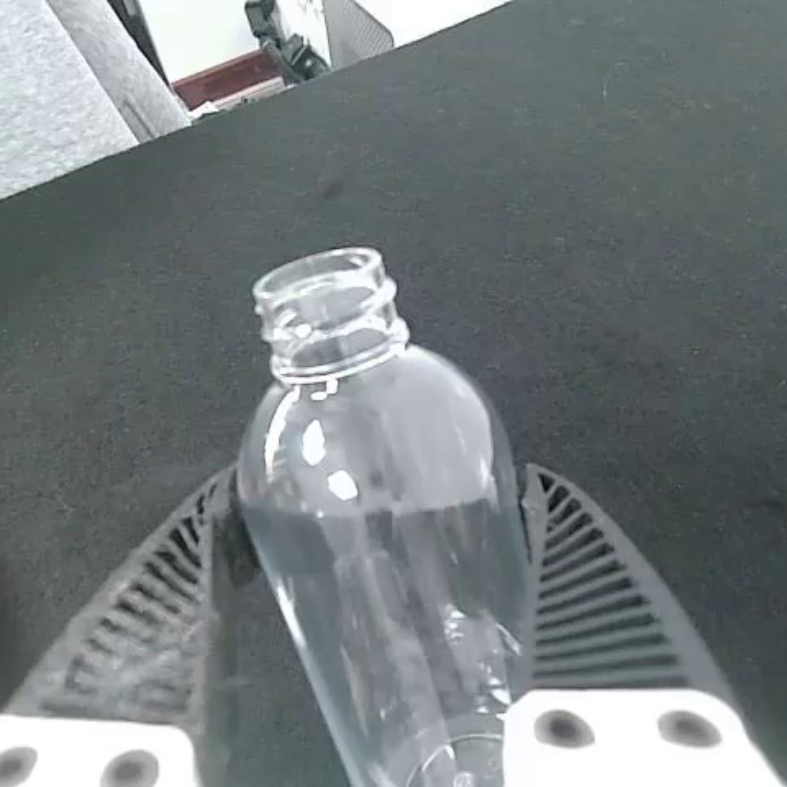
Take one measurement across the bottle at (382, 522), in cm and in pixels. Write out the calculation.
Real size ≈ 4.2 cm
Edges: (254, 543), (517, 502)
Size in the image = √((517 − 254)² + (543 − 502)²) = 266 px
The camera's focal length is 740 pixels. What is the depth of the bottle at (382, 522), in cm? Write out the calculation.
Depth = focal length × real size / size in the image = 740 × 4.2 / 266 = 11.7 cm
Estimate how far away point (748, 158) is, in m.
0.338
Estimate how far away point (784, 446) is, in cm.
25.4
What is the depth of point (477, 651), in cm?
11.7
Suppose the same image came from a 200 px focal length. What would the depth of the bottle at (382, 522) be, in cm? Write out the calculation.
Depth = focal length × real size / size in the image = 200 × 4.2 / 266 = 3.2 cm
